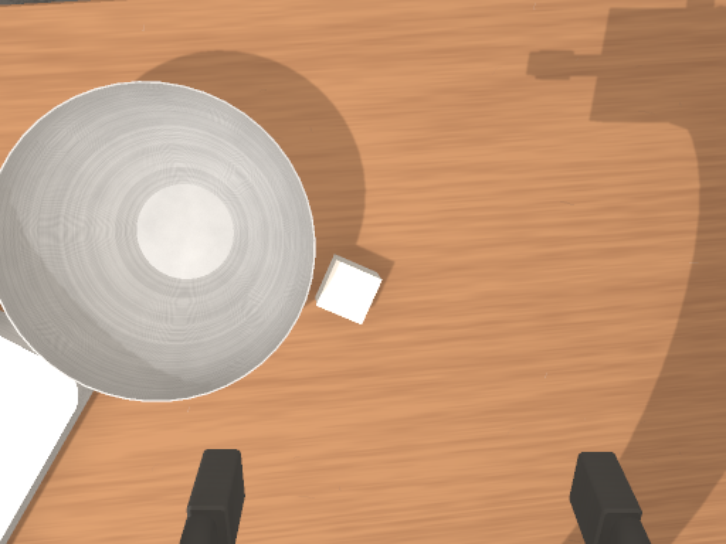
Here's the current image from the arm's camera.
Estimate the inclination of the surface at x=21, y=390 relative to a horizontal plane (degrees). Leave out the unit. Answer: 0
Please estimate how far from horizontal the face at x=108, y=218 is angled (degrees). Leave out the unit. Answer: 48
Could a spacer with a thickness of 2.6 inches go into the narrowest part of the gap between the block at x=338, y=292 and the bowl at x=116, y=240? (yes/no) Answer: No.
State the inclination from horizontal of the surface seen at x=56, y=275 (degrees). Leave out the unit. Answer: 60
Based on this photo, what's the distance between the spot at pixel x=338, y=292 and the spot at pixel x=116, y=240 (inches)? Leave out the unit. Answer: 7.4
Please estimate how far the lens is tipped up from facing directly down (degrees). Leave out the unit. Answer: 10
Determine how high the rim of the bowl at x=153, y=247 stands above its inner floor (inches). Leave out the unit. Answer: 4.6
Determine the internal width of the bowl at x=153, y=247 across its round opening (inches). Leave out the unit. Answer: 8.5
